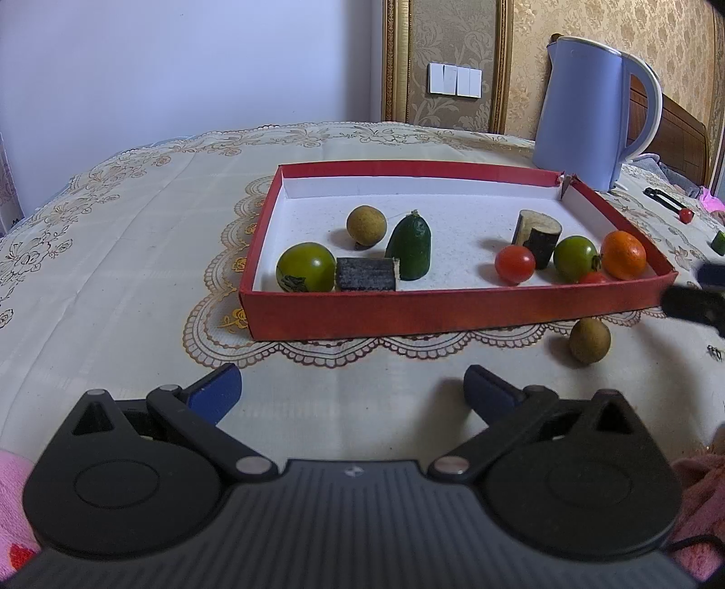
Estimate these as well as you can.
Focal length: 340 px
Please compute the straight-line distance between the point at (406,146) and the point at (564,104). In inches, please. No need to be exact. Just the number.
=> 10
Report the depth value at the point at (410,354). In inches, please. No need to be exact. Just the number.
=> 6
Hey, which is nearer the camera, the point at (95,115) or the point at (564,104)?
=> point at (564,104)
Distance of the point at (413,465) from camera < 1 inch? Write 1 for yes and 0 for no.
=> 0
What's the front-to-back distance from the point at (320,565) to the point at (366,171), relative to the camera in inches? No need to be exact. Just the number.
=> 10
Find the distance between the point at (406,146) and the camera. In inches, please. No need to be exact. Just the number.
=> 19
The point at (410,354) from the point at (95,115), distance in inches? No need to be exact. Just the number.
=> 41
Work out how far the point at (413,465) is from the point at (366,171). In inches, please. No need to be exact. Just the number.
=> 11
